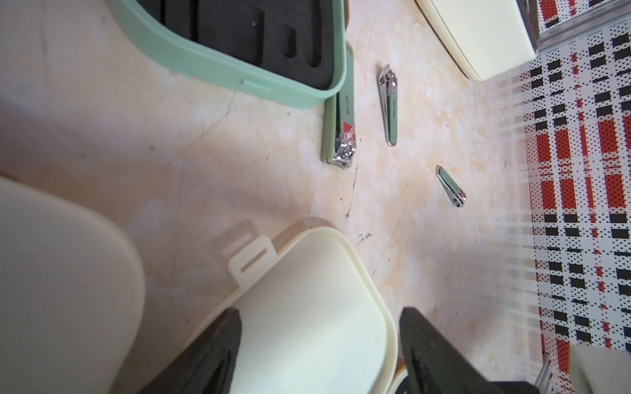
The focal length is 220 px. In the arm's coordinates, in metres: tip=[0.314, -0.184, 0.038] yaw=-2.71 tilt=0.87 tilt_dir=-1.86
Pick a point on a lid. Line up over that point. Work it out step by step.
Lid: at (318, 339)
Going straight down, the gripper lands at: (288, 304)
Gap right in the image ~ 0.020 m
Gap up in the image ~ -0.021 m
Image right, in the arm's axes = (cos(yaw), sin(yaw)) = (cos(-2.71), sin(-2.71)) = (-0.908, -0.418)
Image up, in the arm's axes = (-sin(yaw), cos(yaw)) = (0.418, -0.908)
Move = gap right * image right + gap up * image up = 0.020 * (-0.908, -0.418) + (-0.021) * (0.418, -0.908) = (-0.027, 0.011) m
Goal = tip + move = (0.314, -0.184) + (-0.027, 0.011) = (0.287, -0.173) m
Length of the move = sqrt((-0.027)**2 + 0.011**2) = 0.029 m
Already lined up (within 0.02 m)? 0.029 >= 0.02, so no
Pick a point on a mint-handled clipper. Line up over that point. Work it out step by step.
Mint-handled clipper: at (386, 78)
Going straight down, the gripper lands at: (288, 304)
Gap right in the image ~ 0.082 m
Gap up in the image ~ 0.146 m
Image right, in the arm's axes = (cos(yaw), sin(yaw)) = (cos(-2.71), sin(-2.71)) = (-0.908, -0.418)
Image up, in the arm's axes = (-sin(yaw), cos(yaw)) = (0.418, -0.908)
Move = gap right * image right + gap up * image up = 0.082 * (-0.908, -0.418) + 0.146 * (0.418, -0.908) = (-0.013, -0.167) m
Goal = tip + move = (0.314, -0.184) + (-0.013, -0.167) = (0.301, -0.351) m
Length of the move = sqrt((-0.013)**2 + (-0.167)**2) = 0.168 m
Already lined up (within 0.02 m)? 0.168 >= 0.02, so no
